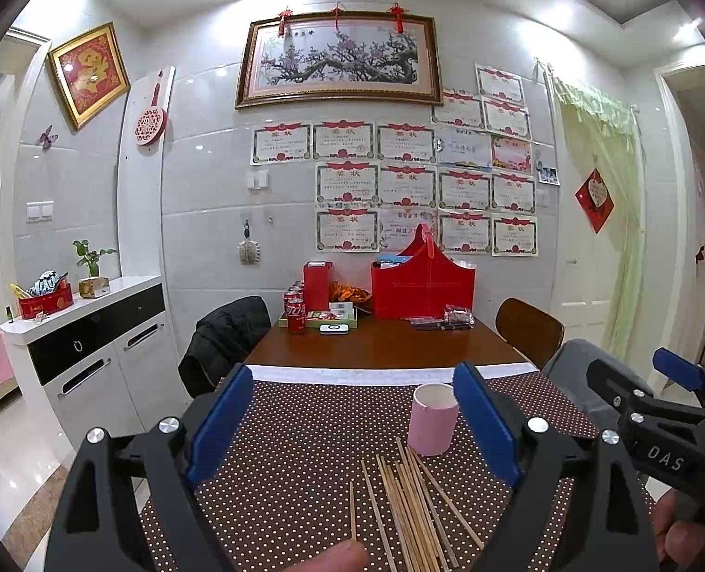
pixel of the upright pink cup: (432, 418)
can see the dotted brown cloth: True
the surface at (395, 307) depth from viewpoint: 44 in
